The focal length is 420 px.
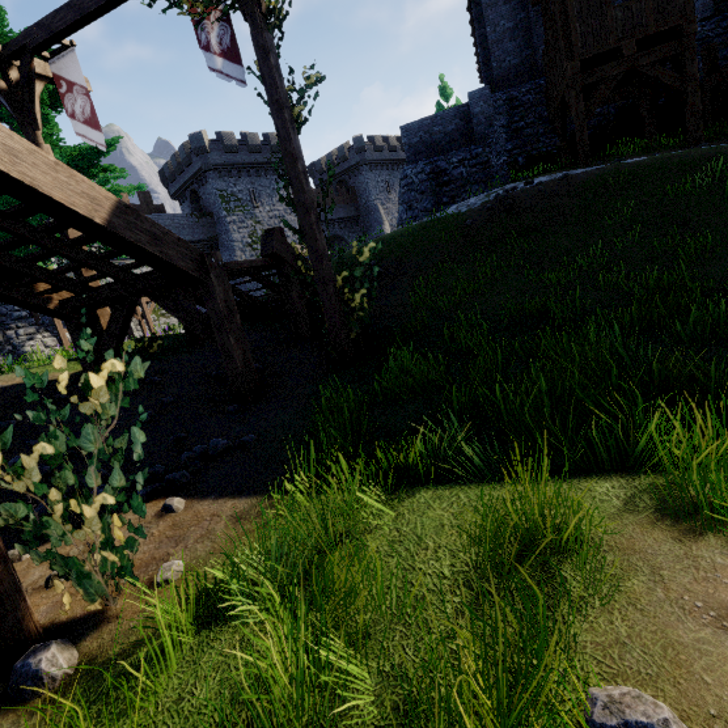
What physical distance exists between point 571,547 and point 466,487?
1.04 m

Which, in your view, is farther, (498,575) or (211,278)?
(211,278)

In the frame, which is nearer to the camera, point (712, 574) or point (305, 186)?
point (712, 574)

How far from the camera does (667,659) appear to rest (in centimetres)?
173

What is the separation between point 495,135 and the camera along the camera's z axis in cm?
1822

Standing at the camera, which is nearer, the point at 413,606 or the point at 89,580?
the point at 413,606

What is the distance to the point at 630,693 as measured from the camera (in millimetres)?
1511

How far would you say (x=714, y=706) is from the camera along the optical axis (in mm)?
1536

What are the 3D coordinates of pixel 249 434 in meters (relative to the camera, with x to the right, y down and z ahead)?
(-1.56, 0.94, 5.81)

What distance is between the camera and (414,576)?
252cm

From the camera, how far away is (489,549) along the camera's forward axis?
2.41 meters

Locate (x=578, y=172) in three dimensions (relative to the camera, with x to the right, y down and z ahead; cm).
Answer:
(586, -527, 1109)

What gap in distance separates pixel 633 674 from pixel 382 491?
6.69 feet

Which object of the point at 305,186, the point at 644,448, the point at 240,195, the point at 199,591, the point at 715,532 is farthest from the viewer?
the point at 240,195

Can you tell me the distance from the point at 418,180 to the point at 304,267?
43.9 ft

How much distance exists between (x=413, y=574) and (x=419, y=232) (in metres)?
11.0

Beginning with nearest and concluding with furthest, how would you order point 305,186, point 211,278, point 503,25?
point 211,278 → point 305,186 → point 503,25

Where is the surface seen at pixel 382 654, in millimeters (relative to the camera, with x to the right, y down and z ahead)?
(94, 1397, 2095)

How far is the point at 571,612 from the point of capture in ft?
6.70

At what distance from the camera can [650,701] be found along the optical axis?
147 cm

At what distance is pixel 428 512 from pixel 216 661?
1.55m

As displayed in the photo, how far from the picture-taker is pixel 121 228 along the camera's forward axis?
212 inches

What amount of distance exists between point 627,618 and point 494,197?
1194 centimetres
